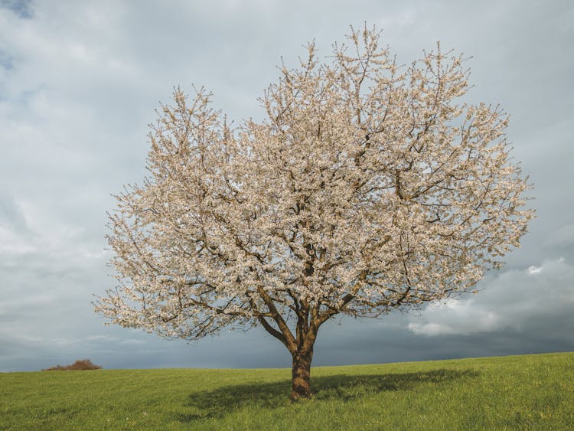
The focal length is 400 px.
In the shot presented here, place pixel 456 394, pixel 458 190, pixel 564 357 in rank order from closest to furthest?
pixel 456 394 < pixel 458 190 < pixel 564 357

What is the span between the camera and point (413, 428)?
1280cm

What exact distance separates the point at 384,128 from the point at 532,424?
44.5ft

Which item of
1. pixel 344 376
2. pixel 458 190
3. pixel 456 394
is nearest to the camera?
pixel 456 394

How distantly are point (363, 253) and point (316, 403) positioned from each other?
6895mm

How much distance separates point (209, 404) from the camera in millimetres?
20984

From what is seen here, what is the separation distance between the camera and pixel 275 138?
18906 mm

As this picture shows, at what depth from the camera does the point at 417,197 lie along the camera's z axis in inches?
811

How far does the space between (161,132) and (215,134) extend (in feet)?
9.08

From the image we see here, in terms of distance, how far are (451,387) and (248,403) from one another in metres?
9.76

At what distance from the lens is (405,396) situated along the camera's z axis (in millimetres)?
17047

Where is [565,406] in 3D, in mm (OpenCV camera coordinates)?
(9382, 6435, 13453)

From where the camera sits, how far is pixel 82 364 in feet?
174

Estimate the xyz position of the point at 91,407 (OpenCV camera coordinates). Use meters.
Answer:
(-10.95, 10.76, 22.41)

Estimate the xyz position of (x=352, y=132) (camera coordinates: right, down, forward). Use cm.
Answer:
(318, -405, 1944)

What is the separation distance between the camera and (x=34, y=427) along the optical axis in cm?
1853

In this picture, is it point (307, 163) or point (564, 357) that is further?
point (564, 357)

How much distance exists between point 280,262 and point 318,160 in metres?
4.92

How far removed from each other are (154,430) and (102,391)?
634 inches

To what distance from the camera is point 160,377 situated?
1478 inches

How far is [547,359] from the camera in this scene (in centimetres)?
2503

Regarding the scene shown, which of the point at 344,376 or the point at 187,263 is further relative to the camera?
the point at 344,376

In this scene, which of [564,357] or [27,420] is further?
[564,357]
